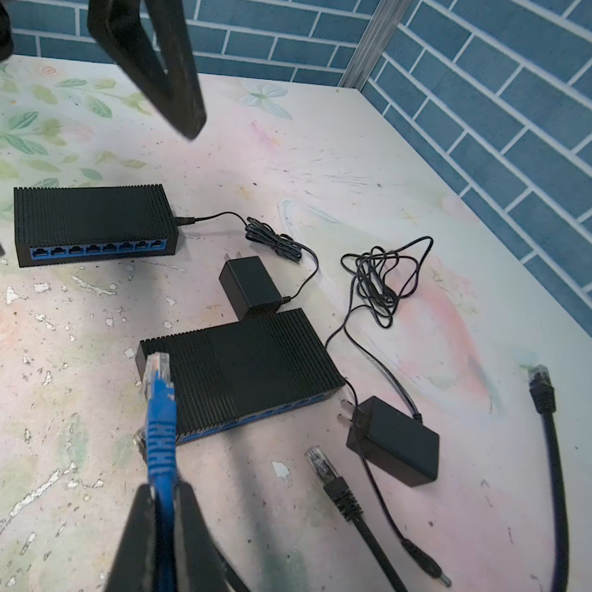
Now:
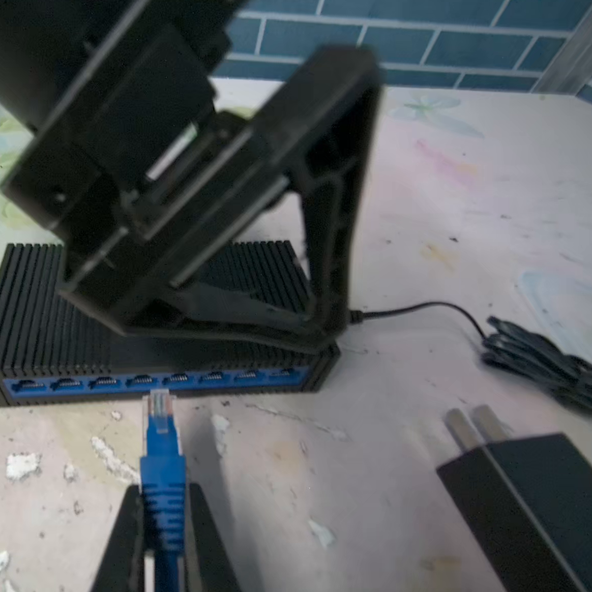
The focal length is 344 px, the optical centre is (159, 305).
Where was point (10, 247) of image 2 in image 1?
[15, 189]
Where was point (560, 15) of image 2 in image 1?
[348, 33]
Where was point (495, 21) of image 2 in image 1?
[311, 33]
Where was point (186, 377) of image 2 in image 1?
[113, 246]
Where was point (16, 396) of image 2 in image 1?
[33, 260]
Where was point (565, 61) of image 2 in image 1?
[355, 63]
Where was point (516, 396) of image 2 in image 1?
[260, 253]
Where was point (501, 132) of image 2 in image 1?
[303, 116]
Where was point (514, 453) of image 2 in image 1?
[238, 262]
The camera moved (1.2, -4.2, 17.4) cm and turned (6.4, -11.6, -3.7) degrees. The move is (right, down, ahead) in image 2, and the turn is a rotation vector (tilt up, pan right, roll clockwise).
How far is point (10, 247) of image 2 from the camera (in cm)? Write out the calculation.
Match in image 1: (15, 189)
Lens distortion: small, but non-square pixels can throw off triangulation
Depth ≈ 16.3 cm
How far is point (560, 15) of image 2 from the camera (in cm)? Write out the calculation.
Match in image 1: (348, 33)
Lens distortion: small, but non-square pixels can throw off triangulation
Depth ≈ 41.3 cm
